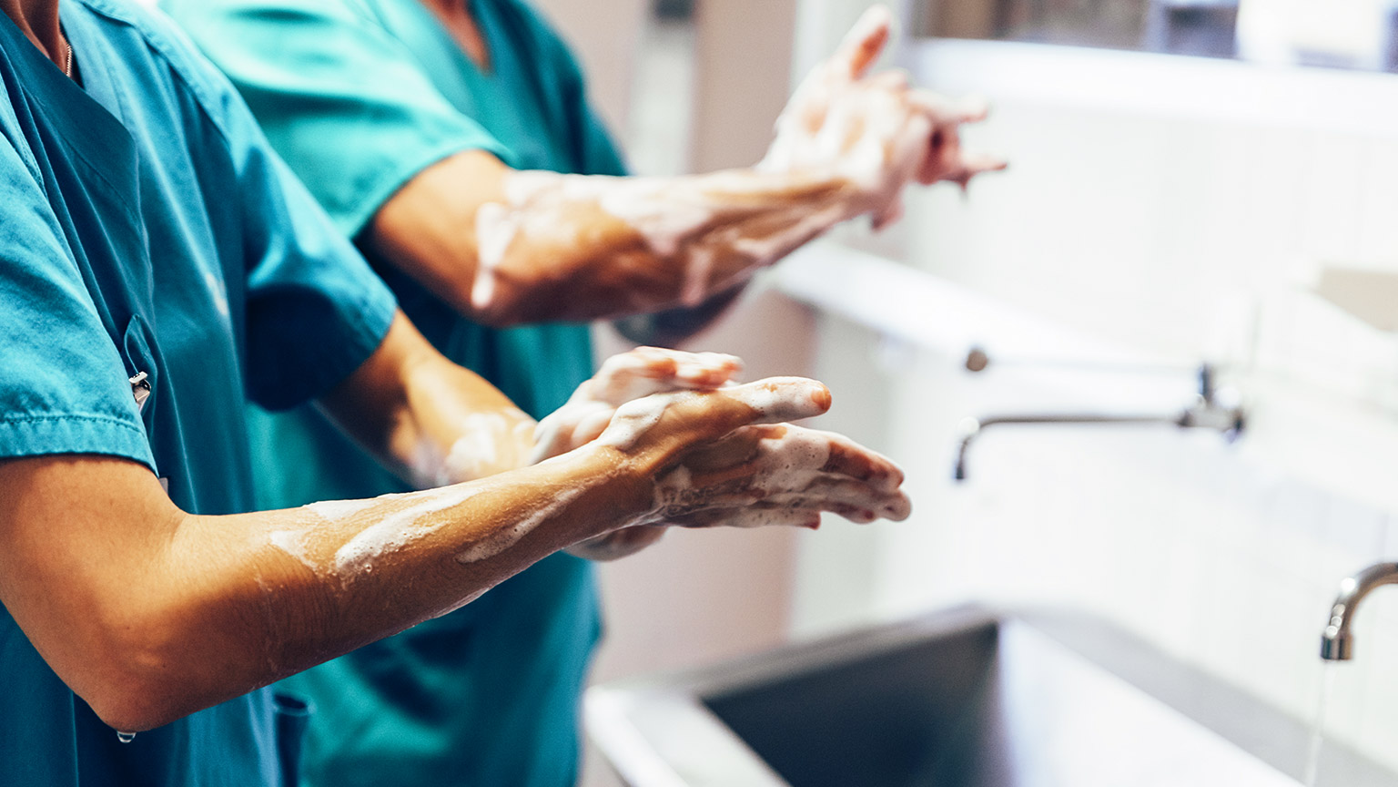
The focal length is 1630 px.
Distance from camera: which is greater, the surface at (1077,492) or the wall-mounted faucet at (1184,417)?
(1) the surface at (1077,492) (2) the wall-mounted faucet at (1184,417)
(1) the surface at (1077,492)
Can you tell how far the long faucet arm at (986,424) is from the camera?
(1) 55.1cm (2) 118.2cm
(2) 118.2cm
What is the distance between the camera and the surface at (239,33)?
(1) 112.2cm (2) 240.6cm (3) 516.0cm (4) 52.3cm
(1) 112.2cm
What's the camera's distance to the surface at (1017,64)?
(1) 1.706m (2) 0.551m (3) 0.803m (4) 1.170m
(1) 1.706m
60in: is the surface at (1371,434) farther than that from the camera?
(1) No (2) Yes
(1) No
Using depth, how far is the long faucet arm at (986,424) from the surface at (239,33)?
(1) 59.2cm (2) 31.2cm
(1) 59.2cm
